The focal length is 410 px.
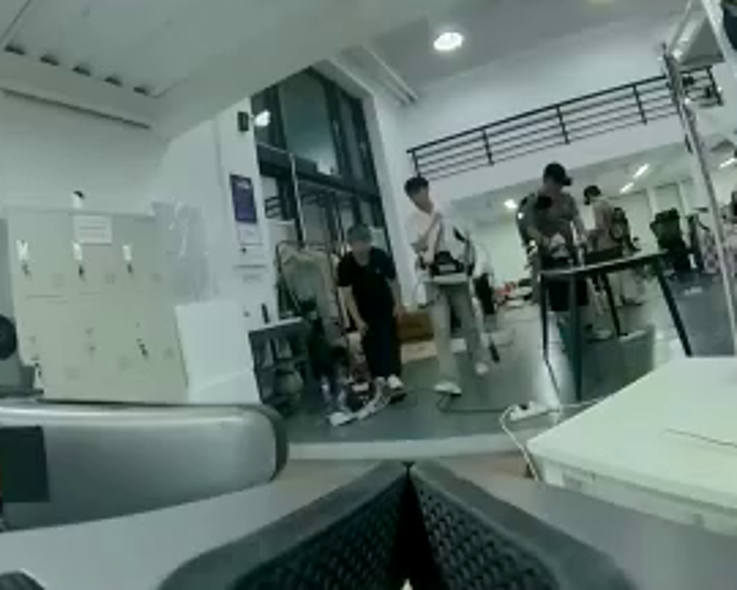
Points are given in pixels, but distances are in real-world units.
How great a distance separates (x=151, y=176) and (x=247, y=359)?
150.8 cm

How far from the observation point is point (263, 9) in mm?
2123

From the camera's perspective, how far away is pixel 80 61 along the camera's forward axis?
2.205 m

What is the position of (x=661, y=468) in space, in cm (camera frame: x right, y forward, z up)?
(45.3, 53.6, -28.3)

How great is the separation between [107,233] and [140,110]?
116.5cm

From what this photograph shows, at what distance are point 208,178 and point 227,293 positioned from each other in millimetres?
988

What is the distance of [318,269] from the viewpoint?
4.482 m

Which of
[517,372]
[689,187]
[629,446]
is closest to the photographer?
[629,446]

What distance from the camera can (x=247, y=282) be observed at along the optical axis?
3595 millimetres

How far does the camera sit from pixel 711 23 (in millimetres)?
954

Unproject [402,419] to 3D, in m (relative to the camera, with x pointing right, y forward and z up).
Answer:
(0.225, 2.776, -0.852)

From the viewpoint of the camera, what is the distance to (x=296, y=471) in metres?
2.403

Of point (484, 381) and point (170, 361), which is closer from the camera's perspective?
point (170, 361)

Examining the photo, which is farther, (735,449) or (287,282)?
(287,282)

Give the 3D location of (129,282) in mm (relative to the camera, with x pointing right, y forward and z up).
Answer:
(-1384, 2254, 55)

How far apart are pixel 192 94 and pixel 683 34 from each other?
301.8 cm

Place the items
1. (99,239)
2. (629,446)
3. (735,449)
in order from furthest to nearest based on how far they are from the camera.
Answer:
(99,239) → (629,446) → (735,449)

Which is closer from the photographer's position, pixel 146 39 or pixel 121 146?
pixel 146 39

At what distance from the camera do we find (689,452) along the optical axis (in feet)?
1.799

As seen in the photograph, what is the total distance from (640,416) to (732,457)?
26.7 centimetres

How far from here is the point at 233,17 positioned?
2.157m

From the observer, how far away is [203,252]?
2.969m

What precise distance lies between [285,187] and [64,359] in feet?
11.262
